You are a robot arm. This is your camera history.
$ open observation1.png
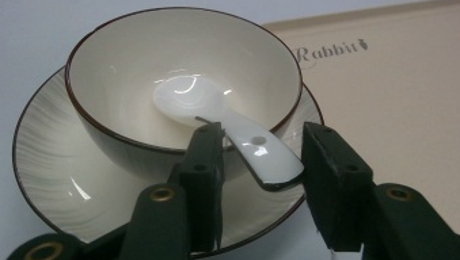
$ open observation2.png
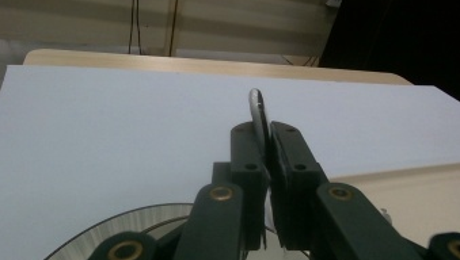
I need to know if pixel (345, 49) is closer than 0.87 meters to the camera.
No.
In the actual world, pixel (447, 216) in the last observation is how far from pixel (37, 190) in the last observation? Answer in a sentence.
Taking depth into account, pixel (447, 216) in the last observation and pixel (37, 190) in the last observation are 0.380 meters apart.
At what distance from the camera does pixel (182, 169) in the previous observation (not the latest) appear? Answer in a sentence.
Pixel (182, 169) in the previous observation (not the latest) sits 0.074 meters from the camera.
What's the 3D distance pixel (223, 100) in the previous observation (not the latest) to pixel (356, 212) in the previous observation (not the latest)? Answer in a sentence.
The direct distance between pixel (223, 100) in the previous observation (not the latest) and pixel (356, 212) in the previous observation (not the latest) works out to 0.125 meters.
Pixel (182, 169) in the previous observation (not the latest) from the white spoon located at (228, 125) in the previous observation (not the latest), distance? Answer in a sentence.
The estimated distance from the white spoon located at (228, 125) in the previous observation (not the latest) to pixel (182, 169) in the previous observation (not the latest) is 0.037 meters.
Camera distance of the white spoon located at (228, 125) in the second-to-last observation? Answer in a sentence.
Measured from the camera, the white spoon located at (228, 125) in the second-to-last observation is 0.108 meters away.
